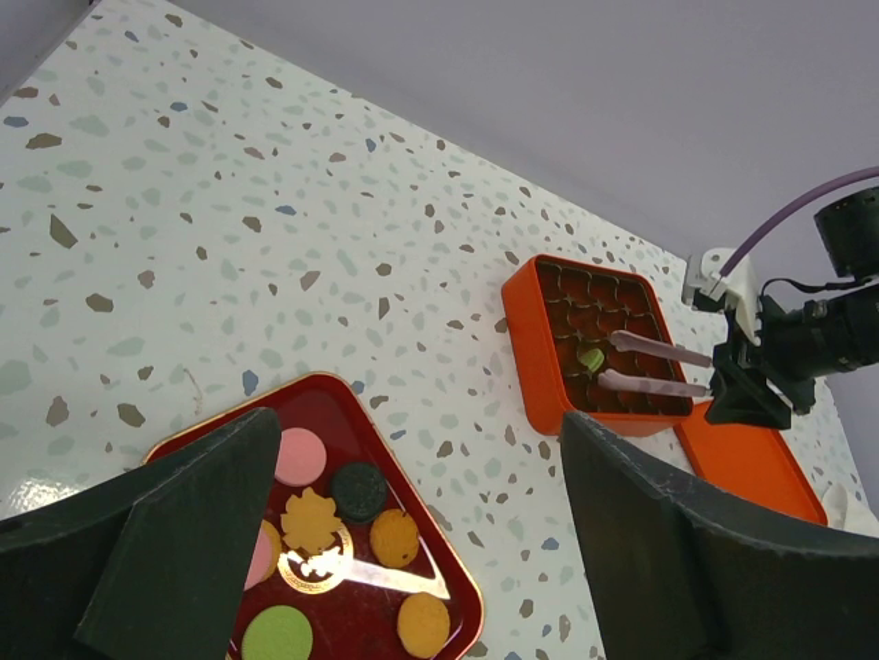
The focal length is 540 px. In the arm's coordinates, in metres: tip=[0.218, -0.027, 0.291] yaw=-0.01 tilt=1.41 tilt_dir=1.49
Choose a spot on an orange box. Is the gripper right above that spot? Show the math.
Orange box: at (566, 305)
Going straight down, the gripper lands at: (251, 565)
Offset right in the image ≈ 0.269 m
Offset up in the image ≈ 0.270 m
Image right, in the arm's axes = (cos(yaw), sin(yaw)) = (cos(-0.01), sin(-0.01)) = (1.000, -0.010)
Image up, in the arm's axes = (-sin(yaw), cos(yaw)) = (0.010, 1.000)
Move = offset right × image right + offset up × image up = 0.269 × (1.000, -0.010) + 0.270 × (0.010, 1.000) = (0.272, 0.267) m
New position = tip + move = (0.218, -0.027) + (0.272, 0.267) = (0.490, 0.240) m
Length of the move = √(0.272² + 0.267²) = 0.381 m
Lined up (within 0.02 m)? 0.381 ≥ 0.02, so no
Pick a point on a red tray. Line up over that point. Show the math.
Red tray: at (352, 615)
Going straight down, the gripper lands at: (251, 565)
Offset right in the image ≈ 0.074 m
Offset up in the image ≈ -0.028 m
Image right, in the arm's axes = (cos(yaw), sin(yaw)) = (cos(-0.01), sin(-0.01)) = (1.000, -0.010)
Image up, in the arm's axes = (-sin(yaw), cos(yaw)) = (0.010, 1.000)
Move = offset right × image right + offset up × image up = 0.074 × (1.000, -0.010) + (-0.028) × (0.010, 1.000) = (0.074, -0.029) m
New position = tip + move = (0.218, -0.027) + (0.074, -0.029) = (0.292, -0.056) m
Length of the move = √(0.074² + (-0.029)²) = 0.079 m
Already lined up (within 0.02 m)? 0.079 ≥ 0.02, so no
